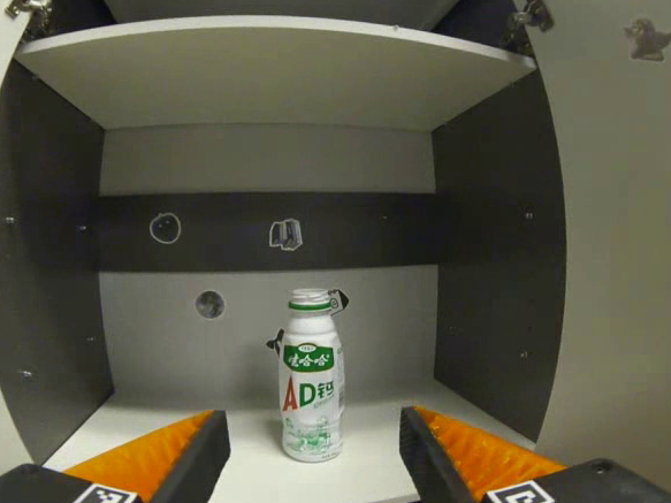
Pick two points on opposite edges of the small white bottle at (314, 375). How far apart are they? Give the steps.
Physical size ≈ 6.2 cm
Endpoints: (278, 375), (344, 376)
Size in pixels = √((344 − 278)² + (376 − 375)²) = 66 px
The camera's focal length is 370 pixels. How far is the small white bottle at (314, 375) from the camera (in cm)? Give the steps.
Distance from the camera = focal length × physical size ÷ size in pixels = 370 × 6.2 ÷ 66 = 34.8 cm
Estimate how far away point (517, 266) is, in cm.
35.9
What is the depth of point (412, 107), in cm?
45.9
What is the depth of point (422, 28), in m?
0.490
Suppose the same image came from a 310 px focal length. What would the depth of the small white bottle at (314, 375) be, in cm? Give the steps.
Distance from the camera = focal length × physical size ÷ size in pixels = 310 × 6.2 ÷ 66 = 29.1 cm
